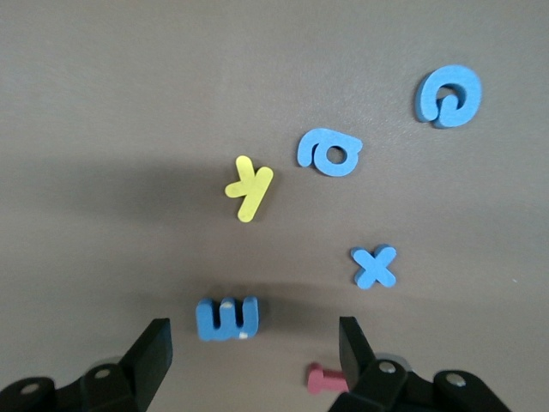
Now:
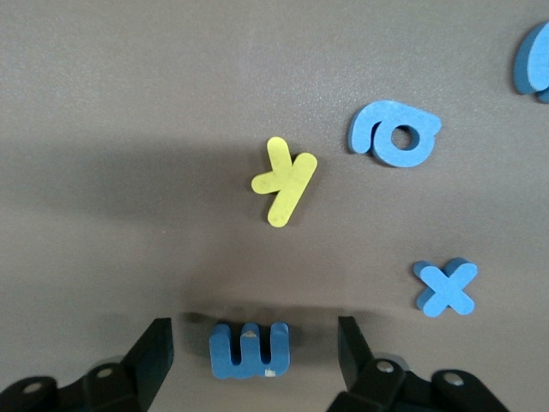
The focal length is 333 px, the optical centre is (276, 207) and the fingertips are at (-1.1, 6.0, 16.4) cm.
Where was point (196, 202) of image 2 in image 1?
[185, 205]
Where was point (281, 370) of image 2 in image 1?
[252, 333]
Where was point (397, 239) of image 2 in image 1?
[337, 230]
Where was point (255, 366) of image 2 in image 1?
[231, 330]
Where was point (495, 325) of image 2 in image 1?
[414, 295]
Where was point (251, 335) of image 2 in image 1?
[228, 306]
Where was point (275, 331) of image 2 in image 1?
[247, 303]
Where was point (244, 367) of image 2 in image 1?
[222, 332]
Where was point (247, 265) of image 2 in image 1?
[224, 252]
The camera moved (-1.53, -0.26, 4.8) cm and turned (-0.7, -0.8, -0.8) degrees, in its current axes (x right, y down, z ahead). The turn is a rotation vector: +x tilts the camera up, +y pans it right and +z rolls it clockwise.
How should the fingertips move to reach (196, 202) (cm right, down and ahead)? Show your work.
In image 1: (185, 205)
Lens distortion: small
With the camera's turn undone = (185, 205) rotated by (0.7, 0.8, 0.8) degrees = (190, 200)
Parallax in x = 190 - 196 = -6 px, too small to triangulate
Depth by eye ≈ 14.5 cm
Right of the camera = (x - centre x) × depth / focal length = (196 - 276) × 14.5 / 333 = -3.5 cm
Down from the camera = (y - centre y) × depth / focal length = (202 - 207) × 14.5 / 333 = -0.2 cm
From the fingertips = (right, down, depth) - fingertips = (-3.5, -0.2, 14.5) - (-1.1, 6.0, 16.4) = (-2.4, -6.2, -1.9) cm
Between the fingers? no
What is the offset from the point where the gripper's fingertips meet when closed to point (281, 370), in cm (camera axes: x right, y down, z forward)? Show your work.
In image 1: (252, 333)
Lens distortion: small
With the camera's turn undone = (252, 333) rotated by (0.7, 0.8, 0.8) degrees = (255, 328)
Parallax in y = 328 - 370 = -42 px
Pixels from centre = 328 - 207 = 121 px
Depth = (focal length × move down - pixels from centre × move ahead) / parallax = (333 × (-0.26) - 121 × 4.8) / (-42) = (-86.58 - 580.8) / (-42) = -667.38 / (-42) = 15.9 cm
Right of the camera = (x - centre x) × depth / focal length = (281 - 276) × 15.9 / 333 = 0.2 cm
Down from the camera = (y - centre y) × depth / focal length = (370 - 207) × 15.9 / 333 = 7.8 cm
From the fingertips = (right, down, depth) - fingertips = (0.2, 7.8, 15.9) - (-1.1, 6.0, 16.4) = (1.3, 1.8, -0.5) cm
Between the fingers? no
